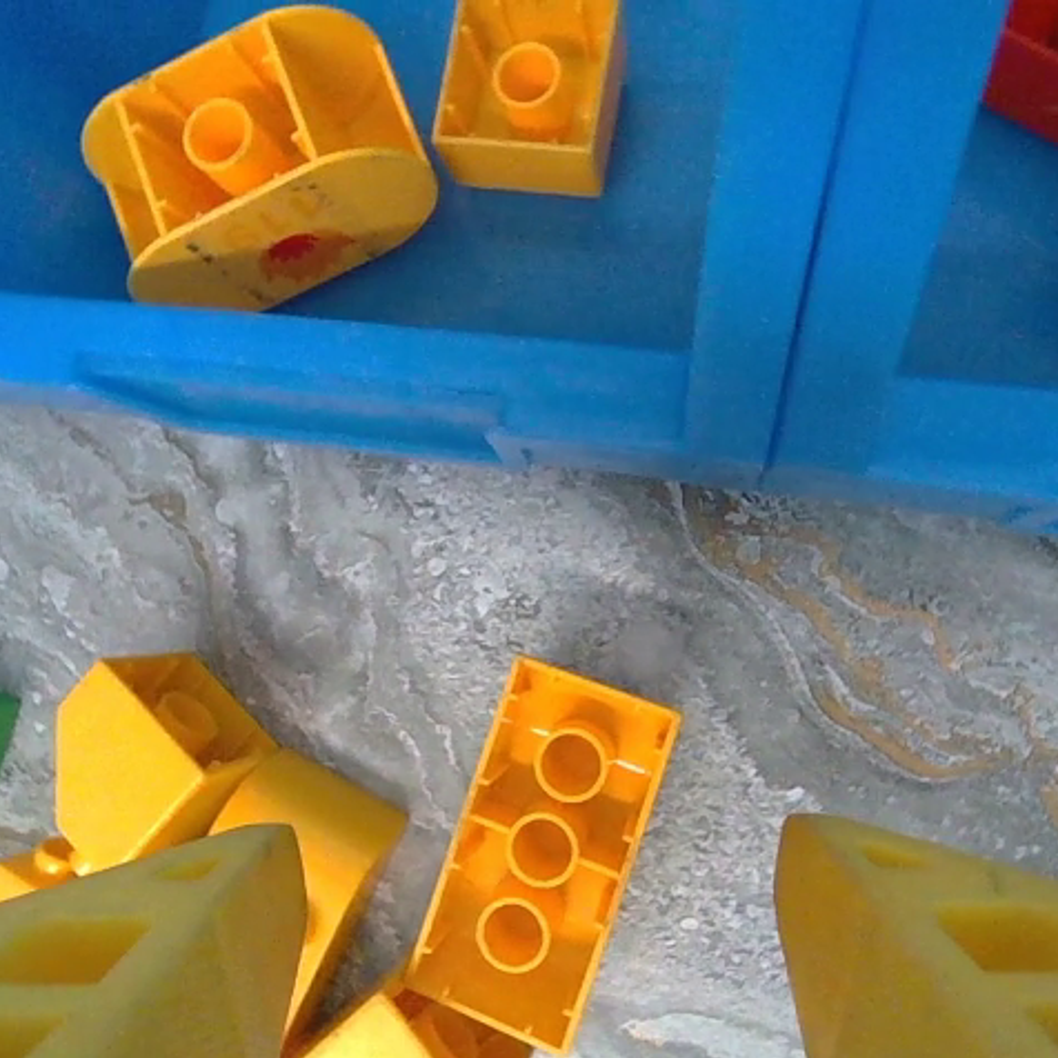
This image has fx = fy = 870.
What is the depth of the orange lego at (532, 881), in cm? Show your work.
True span ≈ 6.3 cm
Endpoints: (484, 1021), (601, 685)
Span in the image = √((601 − 484)² + (1021 − 685)²) = 356 px
Depth = focal length × true span ÷ span in the image = 870 × 6.3 ÷ 356 = 15.4 cm
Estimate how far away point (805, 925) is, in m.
0.085
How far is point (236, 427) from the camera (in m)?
0.167
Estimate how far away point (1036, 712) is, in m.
0.162
